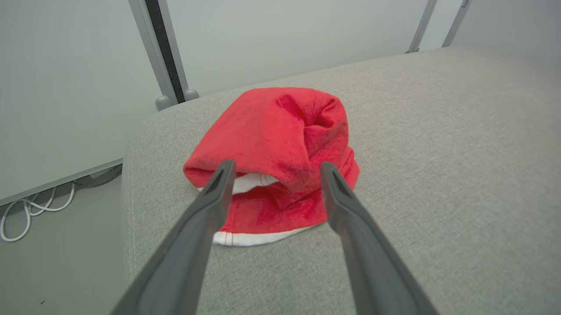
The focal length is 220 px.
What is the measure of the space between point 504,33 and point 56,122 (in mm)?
1399

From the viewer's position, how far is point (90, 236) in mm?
547

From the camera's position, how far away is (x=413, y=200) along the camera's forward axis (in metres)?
0.21

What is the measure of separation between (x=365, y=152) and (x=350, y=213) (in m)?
0.20

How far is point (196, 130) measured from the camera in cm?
29.8

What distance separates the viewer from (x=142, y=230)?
211 mm

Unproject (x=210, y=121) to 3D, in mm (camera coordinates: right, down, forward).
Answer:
(-99, -51, 311)

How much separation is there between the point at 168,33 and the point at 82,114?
296 mm

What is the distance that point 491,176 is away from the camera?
236 millimetres

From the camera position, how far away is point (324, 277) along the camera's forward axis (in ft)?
0.54

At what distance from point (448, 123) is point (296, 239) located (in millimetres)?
287

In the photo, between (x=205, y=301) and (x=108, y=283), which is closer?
(x=205, y=301)

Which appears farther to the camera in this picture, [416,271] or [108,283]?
[108,283]

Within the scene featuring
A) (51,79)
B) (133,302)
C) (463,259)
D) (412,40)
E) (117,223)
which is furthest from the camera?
(412,40)

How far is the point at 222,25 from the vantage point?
1.835 ft

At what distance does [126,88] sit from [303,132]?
1.894 ft

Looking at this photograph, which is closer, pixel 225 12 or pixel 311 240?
pixel 311 240

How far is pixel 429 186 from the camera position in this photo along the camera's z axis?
224mm

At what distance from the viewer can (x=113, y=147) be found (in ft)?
2.00

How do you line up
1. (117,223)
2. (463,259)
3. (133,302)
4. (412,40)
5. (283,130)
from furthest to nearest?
(412,40) → (117,223) → (463,259) → (283,130) → (133,302)

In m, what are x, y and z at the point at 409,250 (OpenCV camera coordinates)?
(0.112, 0.081, 0.178)

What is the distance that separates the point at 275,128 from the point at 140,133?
27.3 cm

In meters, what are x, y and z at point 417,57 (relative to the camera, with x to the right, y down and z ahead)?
(0.346, -0.245, 0.514)
